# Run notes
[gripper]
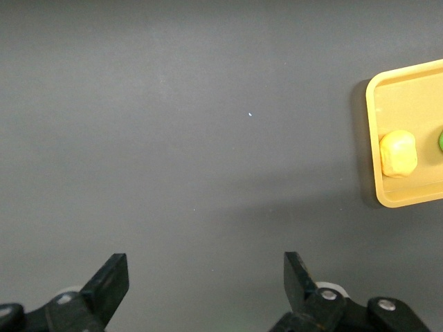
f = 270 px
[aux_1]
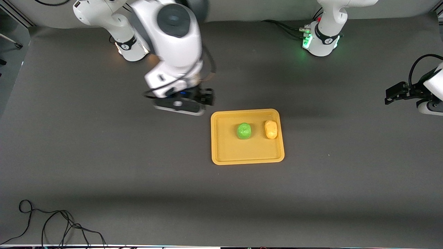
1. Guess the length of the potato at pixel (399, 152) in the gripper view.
About 0.087 meters
